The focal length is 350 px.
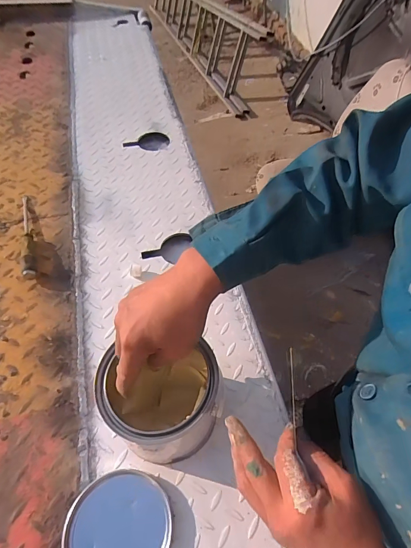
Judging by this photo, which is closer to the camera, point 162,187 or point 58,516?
point 58,516

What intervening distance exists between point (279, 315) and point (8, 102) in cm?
127.5

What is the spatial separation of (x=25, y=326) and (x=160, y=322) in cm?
39.9

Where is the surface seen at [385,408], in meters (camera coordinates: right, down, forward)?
(0.175, 0.130, 0.332)

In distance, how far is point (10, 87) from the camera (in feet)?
3.788

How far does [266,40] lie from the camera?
241.8cm

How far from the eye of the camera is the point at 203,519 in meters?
0.469

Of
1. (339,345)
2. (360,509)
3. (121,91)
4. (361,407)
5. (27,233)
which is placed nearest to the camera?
(360,509)

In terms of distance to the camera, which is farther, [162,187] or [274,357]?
[274,357]

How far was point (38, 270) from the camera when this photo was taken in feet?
2.352

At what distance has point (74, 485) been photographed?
0.493 metres

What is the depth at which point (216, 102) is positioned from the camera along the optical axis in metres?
2.530

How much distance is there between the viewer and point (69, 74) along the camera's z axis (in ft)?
3.882

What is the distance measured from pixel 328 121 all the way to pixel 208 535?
2090 millimetres

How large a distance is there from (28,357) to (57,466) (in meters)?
0.188

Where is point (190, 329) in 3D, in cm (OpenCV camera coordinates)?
(-1.6, 5.8, 36.6)

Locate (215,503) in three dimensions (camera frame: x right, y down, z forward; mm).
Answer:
(15, 316, 480)

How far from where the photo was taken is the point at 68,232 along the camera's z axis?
2.558 ft

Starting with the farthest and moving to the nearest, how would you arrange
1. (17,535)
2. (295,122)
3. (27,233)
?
(295,122) > (27,233) > (17,535)

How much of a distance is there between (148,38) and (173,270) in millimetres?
1343

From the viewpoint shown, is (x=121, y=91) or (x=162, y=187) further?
(x=121, y=91)

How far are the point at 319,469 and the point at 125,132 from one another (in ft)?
3.112

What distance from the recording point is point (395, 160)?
34.4 centimetres
